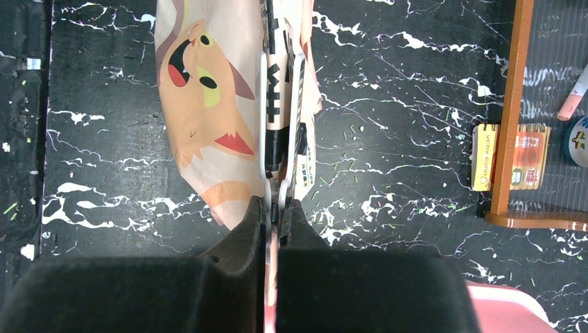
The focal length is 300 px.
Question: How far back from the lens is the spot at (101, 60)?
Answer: I'd say 26.5 centimeters.

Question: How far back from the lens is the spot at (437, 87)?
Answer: I'd say 34.3 centimeters.

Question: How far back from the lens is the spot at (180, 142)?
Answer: I'd say 20.1 centimeters.

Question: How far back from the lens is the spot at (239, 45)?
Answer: I'd say 16.7 centimeters.

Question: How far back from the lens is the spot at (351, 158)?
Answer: I'd say 32.8 centimeters.

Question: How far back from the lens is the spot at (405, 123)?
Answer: I'd say 33.8 centimeters.

